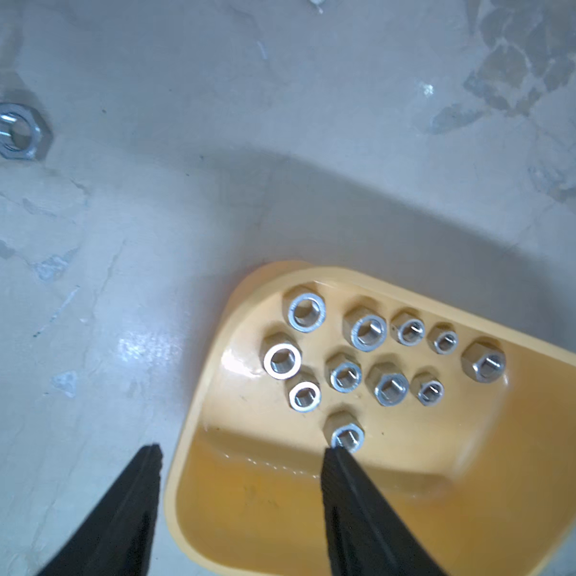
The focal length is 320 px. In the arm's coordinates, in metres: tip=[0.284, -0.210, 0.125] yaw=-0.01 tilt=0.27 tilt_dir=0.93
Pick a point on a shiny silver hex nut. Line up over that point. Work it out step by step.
Shiny silver hex nut: pixel (483, 358)
Going straight down, the gripper lands at: (218, 319)
Offset right in the picture ≈ 0.178 m
Offset up in the picture ≈ -0.032 m
Picture right, in the arm's axes = (cos(yaw), sin(yaw)) = (cos(-0.01), sin(-0.01)) = (1.000, -0.010)
Picture up, in the arm's axes = (-sin(yaw), cos(yaw)) = (0.010, 1.000)
Move = offset right × picture right + offset up × picture up = 0.178 × (1.000, -0.010) + (-0.032) × (0.010, 1.000) = (0.178, -0.034) m
Goal = tip + move = (0.284, -0.210) + (0.178, -0.034) = (0.462, -0.244) m
Length of the move = √(0.178² + (-0.034)²) = 0.181 m
Already lined up (within 0.02 m)? 0.181 ≥ 0.02, so no
